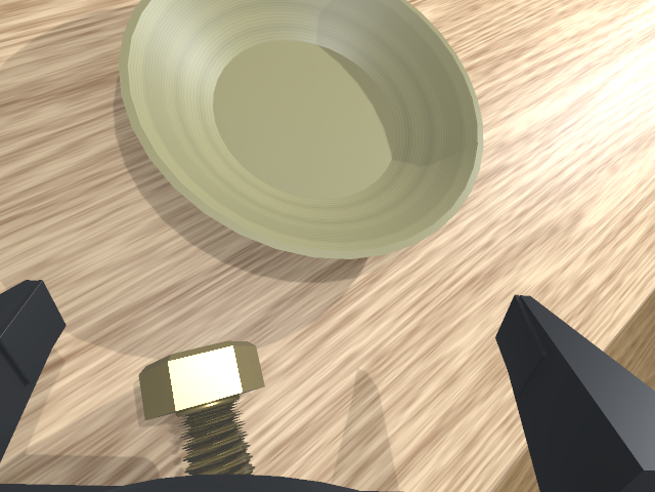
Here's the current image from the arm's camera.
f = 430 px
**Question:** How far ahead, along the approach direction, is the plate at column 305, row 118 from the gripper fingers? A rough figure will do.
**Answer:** around 12 cm

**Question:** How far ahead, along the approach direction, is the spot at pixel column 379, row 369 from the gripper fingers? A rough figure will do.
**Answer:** around 3 cm

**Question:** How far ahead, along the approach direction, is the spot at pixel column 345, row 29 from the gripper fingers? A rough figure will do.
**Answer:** around 16 cm

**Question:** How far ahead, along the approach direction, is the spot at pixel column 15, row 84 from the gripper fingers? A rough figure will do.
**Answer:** around 10 cm

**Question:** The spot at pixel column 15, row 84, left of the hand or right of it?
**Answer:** left

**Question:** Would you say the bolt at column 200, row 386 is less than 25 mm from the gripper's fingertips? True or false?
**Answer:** false

